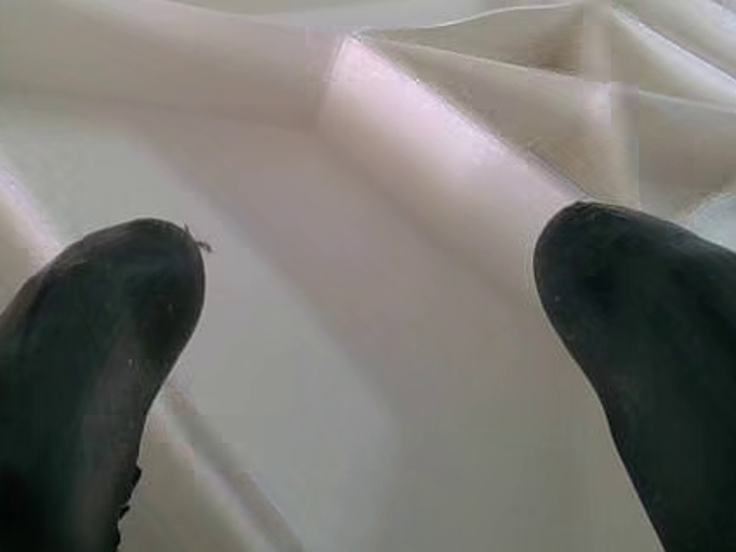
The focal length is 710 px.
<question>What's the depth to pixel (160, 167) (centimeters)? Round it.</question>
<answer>17 cm</answer>
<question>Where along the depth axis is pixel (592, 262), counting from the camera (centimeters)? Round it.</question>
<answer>9 cm</answer>
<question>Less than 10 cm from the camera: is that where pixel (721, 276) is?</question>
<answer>Yes</answer>
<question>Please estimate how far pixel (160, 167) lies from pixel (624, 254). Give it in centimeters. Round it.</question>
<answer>12 cm</answer>
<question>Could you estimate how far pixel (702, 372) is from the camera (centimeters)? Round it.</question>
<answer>7 cm</answer>
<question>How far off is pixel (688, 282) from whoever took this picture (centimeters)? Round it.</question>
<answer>7 cm</answer>
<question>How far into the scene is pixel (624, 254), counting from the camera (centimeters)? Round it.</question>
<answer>8 cm</answer>
